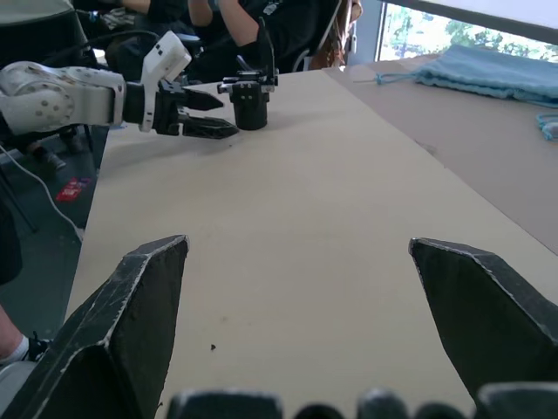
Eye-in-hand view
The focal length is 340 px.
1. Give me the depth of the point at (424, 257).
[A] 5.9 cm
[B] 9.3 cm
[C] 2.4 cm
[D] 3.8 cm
[B]
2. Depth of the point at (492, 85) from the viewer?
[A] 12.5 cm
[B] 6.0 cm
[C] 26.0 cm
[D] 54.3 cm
[D]
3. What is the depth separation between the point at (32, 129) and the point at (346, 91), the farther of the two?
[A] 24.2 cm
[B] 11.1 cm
[A]
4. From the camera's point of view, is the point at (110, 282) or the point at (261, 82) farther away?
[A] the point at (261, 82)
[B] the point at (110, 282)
[A]
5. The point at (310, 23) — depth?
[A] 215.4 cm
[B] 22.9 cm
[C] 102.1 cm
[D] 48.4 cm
[C]
